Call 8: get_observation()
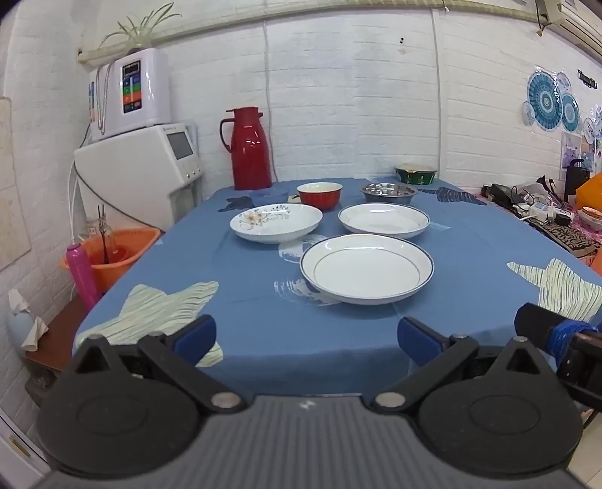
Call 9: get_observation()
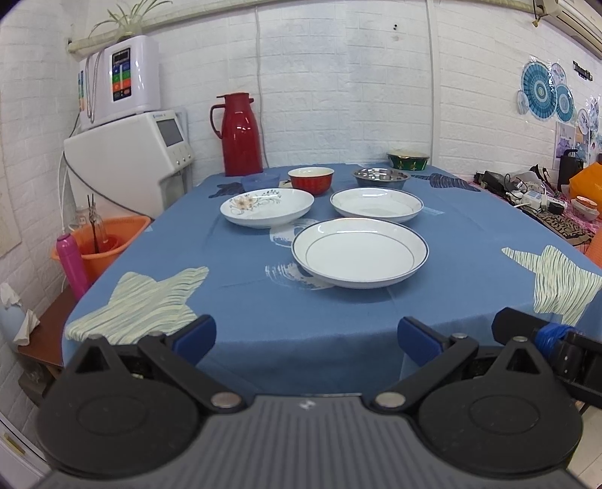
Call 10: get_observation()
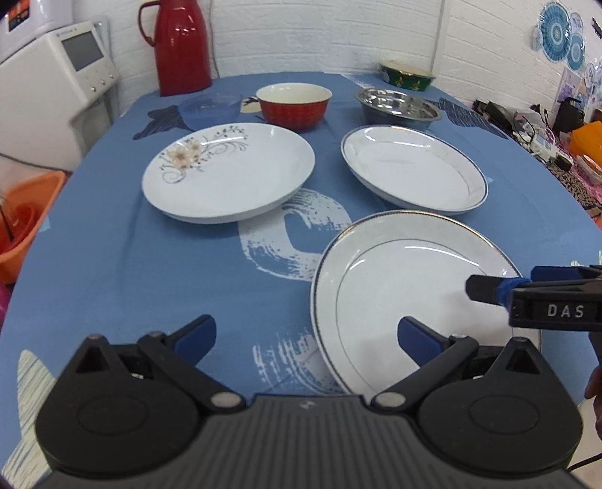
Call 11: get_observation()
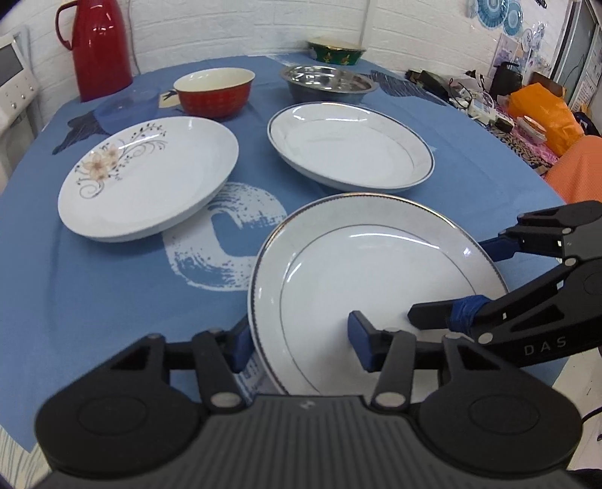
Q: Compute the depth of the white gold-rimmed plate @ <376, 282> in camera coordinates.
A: approximately 19.1 cm
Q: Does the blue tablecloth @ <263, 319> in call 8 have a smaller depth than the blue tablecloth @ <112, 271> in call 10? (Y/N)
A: N
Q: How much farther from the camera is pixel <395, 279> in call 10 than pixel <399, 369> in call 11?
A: 13.4 cm
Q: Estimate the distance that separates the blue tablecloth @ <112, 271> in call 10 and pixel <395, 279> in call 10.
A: approximately 24.4 cm
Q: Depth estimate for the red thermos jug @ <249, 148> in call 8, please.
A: approximately 91.1 cm
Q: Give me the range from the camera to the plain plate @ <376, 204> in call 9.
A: approximately 56.7 cm
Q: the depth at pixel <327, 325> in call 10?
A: approximately 16.7 cm
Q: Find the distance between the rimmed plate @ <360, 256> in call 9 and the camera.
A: approximately 38.1 cm
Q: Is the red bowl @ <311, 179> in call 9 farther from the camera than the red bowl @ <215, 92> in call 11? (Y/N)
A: Y
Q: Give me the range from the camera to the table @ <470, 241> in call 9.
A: approximately 42.6 cm
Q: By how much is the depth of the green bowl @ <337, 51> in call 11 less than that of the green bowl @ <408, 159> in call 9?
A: 32.7 cm
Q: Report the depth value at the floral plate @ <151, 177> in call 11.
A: approximately 24.1 cm
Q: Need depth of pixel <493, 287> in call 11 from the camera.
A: approximately 17.9 cm
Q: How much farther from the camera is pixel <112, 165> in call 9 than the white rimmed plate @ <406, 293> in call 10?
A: 54.2 cm
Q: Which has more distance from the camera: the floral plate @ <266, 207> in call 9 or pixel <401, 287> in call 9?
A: the floral plate @ <266, 207> in call 9
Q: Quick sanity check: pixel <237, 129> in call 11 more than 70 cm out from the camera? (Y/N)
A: N
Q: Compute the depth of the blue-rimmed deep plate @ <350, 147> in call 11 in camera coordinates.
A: approximately 30.3 cm
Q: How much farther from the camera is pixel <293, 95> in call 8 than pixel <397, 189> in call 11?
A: 71.1 cm
